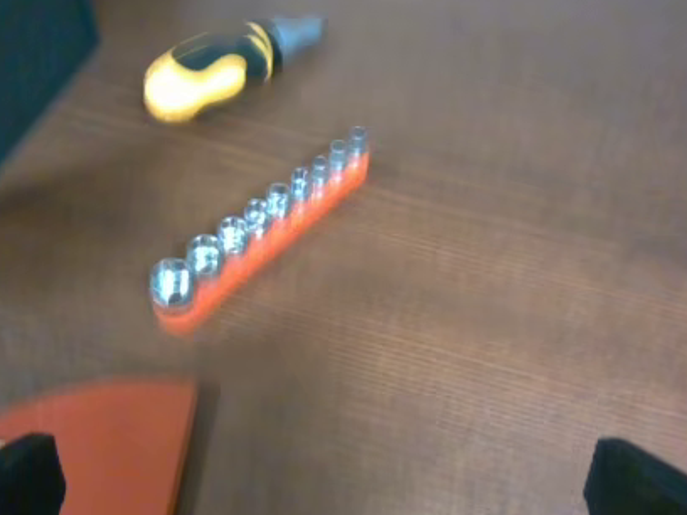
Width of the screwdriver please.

2.7 centimeters.

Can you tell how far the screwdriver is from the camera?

25.3 centimeters.

